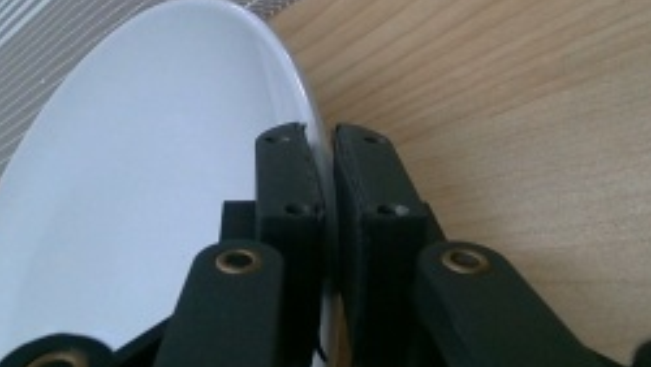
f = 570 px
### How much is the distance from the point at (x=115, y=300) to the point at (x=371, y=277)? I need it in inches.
about 5.3 in

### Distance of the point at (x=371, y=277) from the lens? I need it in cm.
about 7.8 cm

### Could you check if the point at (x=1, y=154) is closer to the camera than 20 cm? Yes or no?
no

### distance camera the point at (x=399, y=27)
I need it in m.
about 0.170 m

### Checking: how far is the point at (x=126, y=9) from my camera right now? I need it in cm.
about 30.7 cm

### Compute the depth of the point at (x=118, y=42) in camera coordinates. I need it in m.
about 0.193 m

